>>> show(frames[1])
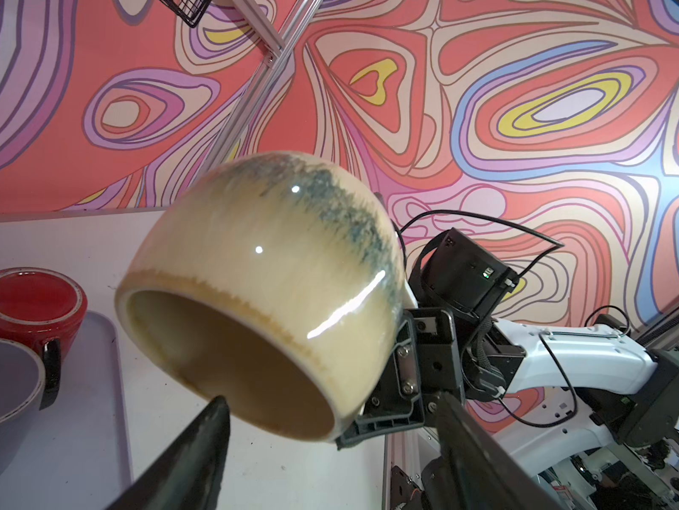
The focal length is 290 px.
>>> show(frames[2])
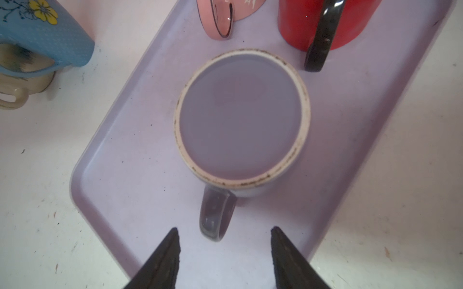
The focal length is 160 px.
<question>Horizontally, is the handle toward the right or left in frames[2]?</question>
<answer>right</answer>
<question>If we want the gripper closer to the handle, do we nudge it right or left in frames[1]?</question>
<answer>left</answer>
